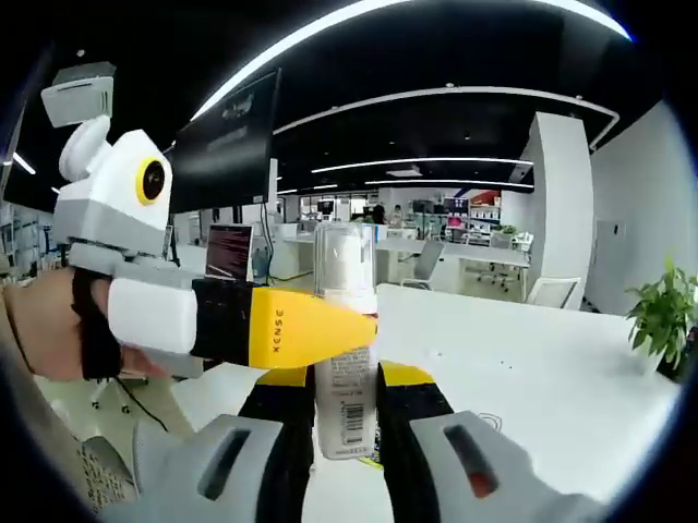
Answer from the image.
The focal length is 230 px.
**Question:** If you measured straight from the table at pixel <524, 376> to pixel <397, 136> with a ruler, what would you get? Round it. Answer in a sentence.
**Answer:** The distance is about 4.2 m.

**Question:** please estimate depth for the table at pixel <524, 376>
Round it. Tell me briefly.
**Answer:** 0.4 m or so.

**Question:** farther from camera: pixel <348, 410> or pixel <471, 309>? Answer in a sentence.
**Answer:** It's pixel <471, 309>.

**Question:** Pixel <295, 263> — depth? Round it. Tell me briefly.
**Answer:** Estimated at 4.0 m.

